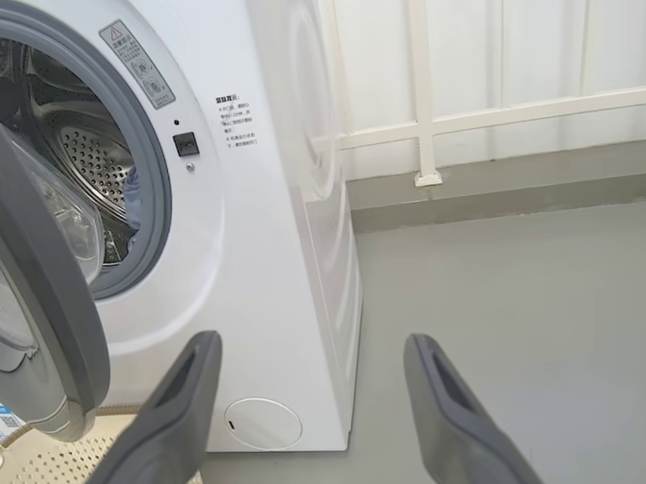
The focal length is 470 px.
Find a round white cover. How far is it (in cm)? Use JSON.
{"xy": [262, 422], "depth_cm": 60.7}
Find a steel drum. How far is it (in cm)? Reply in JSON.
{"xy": [91, 157], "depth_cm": 79.9}
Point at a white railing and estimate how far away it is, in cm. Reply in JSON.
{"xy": [545, 101], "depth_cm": 112.7}
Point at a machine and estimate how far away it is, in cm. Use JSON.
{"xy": [281, 119], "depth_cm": 43.6}
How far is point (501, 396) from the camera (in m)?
0.667
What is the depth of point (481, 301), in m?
0.890
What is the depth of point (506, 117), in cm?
113.8
